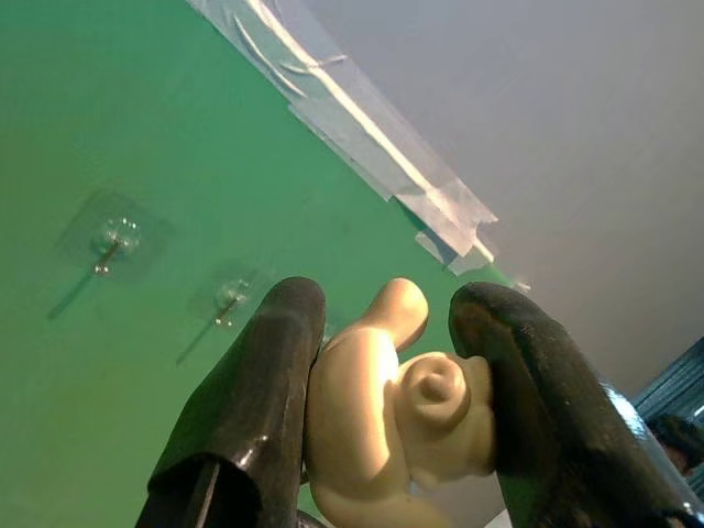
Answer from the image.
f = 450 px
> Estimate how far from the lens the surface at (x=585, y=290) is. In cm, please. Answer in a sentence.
Looking through the camera, the surface at (x=585, y=290) is about 52.7 centimeters away.
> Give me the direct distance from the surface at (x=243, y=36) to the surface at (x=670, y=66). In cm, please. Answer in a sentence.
The segment joining the surface at (x=243, y=36) and the surface at (x=670, y=66) has a length of 38.6 centimeters.
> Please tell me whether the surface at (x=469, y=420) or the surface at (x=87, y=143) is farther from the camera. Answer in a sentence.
In this photo, of the surface at (x=469, y=420) and the surface at (x=87, y=143), the more distant one is the surface at (x=87, y=143).
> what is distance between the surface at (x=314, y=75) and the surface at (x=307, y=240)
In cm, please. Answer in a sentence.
Taking depth into account, the surface at (x=314, y=75) and the surface at (x=307, y=240) are 11.8 centimeters apart.
